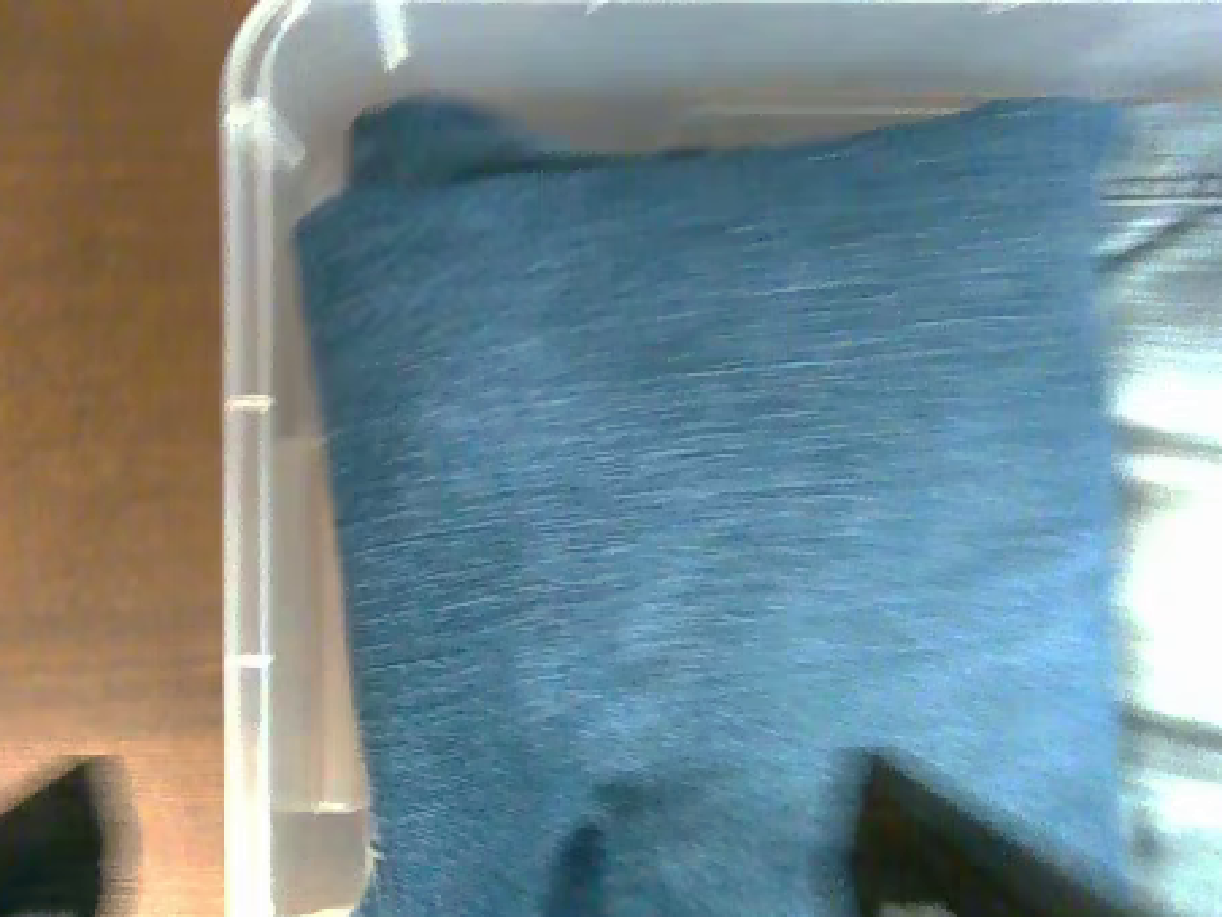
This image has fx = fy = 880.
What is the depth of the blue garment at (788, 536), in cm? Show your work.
True size: about 16.5 cm
Edges: (341, 540), (1109, 534)
Size in pixels = sqrt((1109 - 341)^2 + (540 - 534)^2) = 768 px
Distance from the camera = focal length * true size / size in pixels = 880 * 16.5 / 768 = 18.9 cm
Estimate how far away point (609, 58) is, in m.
0.199
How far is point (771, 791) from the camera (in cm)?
19.2
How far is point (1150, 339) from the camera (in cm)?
20.5
